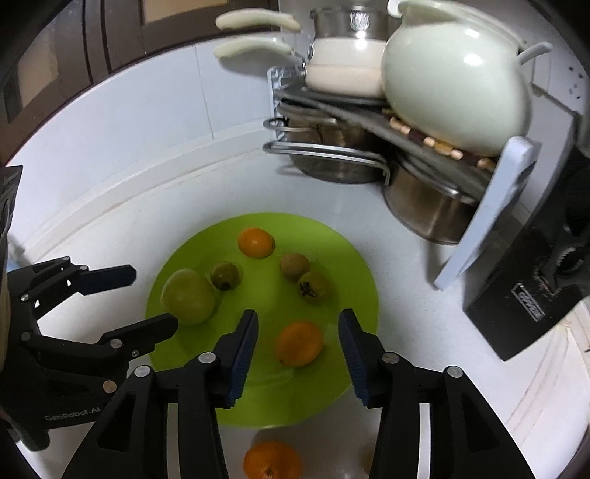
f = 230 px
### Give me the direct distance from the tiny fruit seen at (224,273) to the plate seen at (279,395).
The straight-line distance between the tiny fruit seen at (224,273) and the plate seen at (279,395) is 0.116 m.

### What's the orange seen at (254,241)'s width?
The orange seen at (254,241) has a width of 0.038 m.

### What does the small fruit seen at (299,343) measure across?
The estimated width of the small fruit seen at (299,343) is 0.034 m.

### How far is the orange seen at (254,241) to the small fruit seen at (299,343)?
Measured in 3D, the distance from the orange seen at (254,241) to the small fruit seen at (299,343) is 0.111 m.

